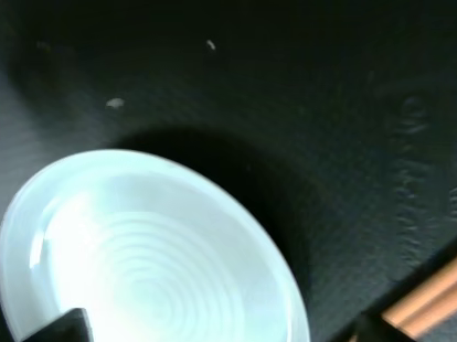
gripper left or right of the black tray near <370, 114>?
left
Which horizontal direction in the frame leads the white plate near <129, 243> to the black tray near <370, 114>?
right
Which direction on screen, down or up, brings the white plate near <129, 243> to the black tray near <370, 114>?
up
